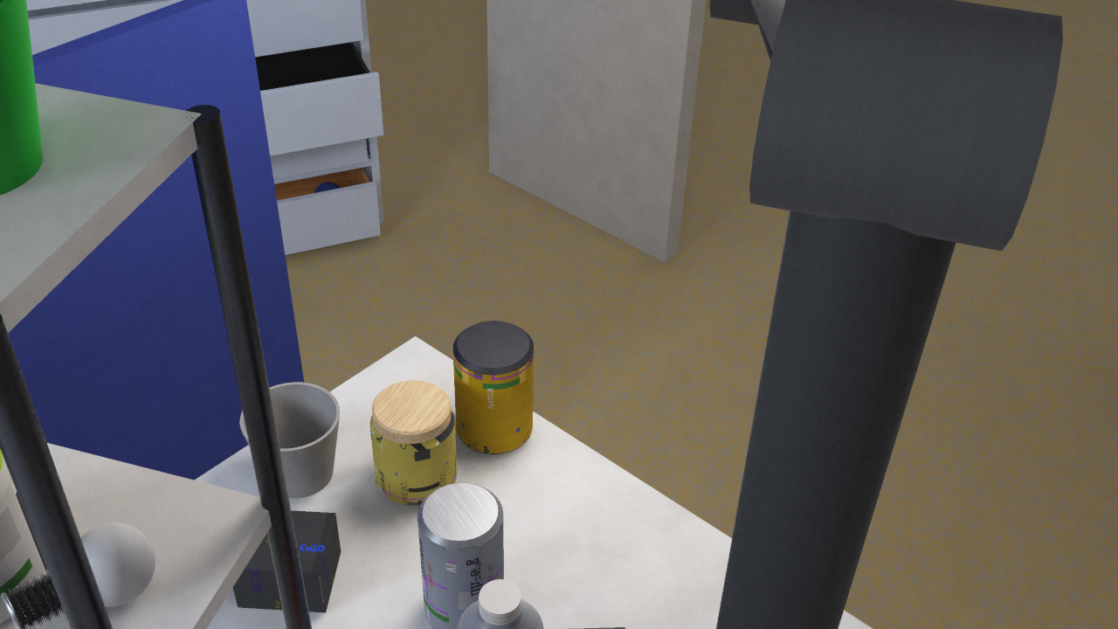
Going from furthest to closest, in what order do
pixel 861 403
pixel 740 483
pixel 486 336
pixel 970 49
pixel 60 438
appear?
1. pixel 740 483
2. pixel 60 438
3. pixel 486 336
4. pixel 861 403
5. pixel 970 49

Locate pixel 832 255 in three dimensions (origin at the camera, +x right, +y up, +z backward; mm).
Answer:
(98, 21, -423)

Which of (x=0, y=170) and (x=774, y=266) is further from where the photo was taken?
(x=774, y=266)

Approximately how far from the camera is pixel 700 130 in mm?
3007

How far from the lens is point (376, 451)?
1038mm

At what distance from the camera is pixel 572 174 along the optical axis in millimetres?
2627

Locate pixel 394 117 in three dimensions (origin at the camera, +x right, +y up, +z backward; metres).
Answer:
(-0.422, 0.504, -3.018)

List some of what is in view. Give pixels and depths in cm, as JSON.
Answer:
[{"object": "can", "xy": [458, 549], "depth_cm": 88.3}, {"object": "bulb", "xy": [112, 568], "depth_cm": 61.8}]

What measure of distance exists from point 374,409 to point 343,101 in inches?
52.40

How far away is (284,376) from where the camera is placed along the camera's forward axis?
4.852 feet

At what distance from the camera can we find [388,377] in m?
1.199

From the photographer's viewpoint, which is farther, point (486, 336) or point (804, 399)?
point (486, 336)

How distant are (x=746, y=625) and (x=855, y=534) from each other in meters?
0.091

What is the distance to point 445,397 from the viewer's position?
1.041m

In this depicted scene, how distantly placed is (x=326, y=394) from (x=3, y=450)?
61.9 centimetres

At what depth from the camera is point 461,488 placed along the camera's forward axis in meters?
0.923

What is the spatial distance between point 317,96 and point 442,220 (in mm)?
532

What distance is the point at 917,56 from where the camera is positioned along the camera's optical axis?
0.372 m
